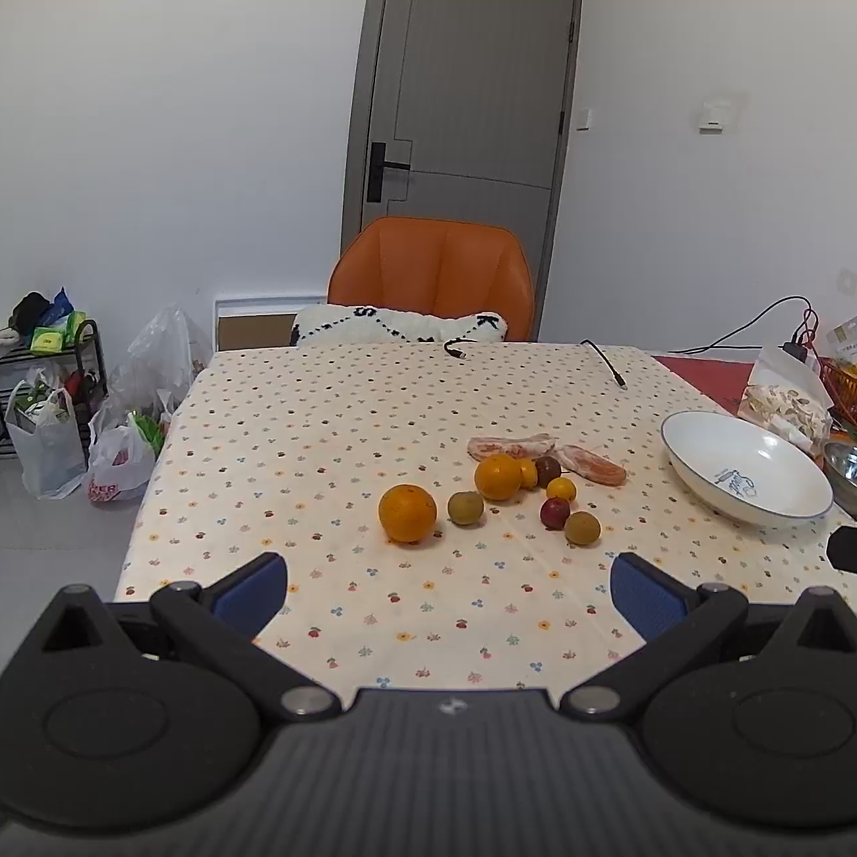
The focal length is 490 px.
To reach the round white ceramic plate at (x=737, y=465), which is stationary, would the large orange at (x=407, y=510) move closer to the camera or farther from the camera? farther
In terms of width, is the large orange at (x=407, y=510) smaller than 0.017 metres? no
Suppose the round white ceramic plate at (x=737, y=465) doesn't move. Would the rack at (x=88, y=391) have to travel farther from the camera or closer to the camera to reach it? closer
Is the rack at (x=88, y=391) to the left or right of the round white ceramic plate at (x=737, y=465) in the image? left
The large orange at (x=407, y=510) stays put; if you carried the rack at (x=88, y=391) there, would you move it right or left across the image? right
